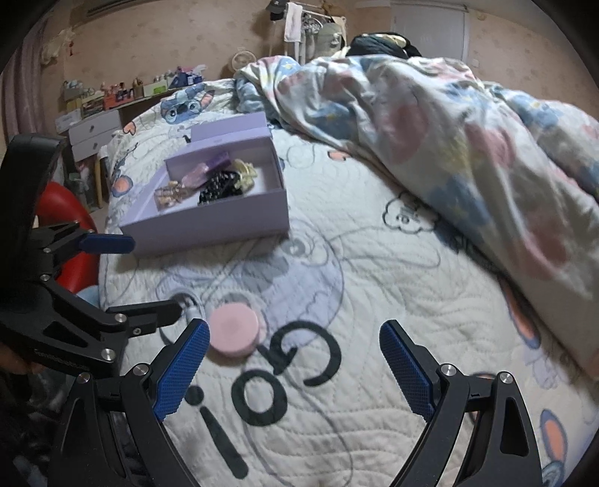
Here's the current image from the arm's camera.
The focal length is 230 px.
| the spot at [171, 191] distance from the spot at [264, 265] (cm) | 23 |
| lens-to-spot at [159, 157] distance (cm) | 50 |
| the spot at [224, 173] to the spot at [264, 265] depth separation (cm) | 11 |
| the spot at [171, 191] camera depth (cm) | 35 |
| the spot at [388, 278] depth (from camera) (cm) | 25 |
